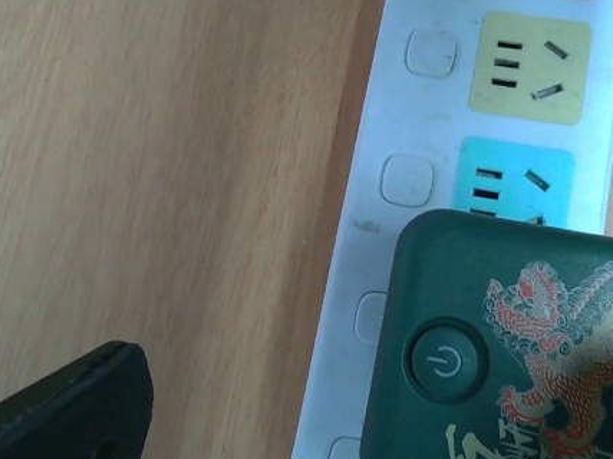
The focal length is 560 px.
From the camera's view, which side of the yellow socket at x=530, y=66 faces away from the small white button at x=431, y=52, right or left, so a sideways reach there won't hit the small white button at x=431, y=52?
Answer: Right
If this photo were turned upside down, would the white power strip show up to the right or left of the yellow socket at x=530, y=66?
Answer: Right
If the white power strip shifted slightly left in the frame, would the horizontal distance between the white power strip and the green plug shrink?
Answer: No
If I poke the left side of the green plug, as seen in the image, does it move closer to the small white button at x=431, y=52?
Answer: No
